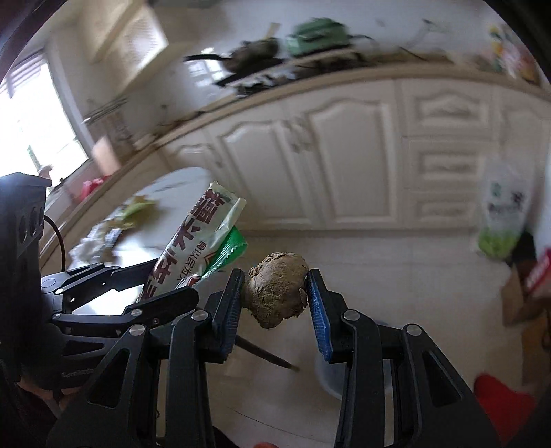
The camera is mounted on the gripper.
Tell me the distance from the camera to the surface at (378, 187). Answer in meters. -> Approx. 0.752 m
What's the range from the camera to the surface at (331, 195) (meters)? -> Approx. 0.865 m
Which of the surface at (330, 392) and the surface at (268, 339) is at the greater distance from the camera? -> The surface at (268, 339)
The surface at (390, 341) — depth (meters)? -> Approx. 0.064 m
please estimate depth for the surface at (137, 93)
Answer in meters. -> Approx. 1.216 m
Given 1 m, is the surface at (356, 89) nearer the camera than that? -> Yes
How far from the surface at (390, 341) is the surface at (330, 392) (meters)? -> Approx. 0.476 m
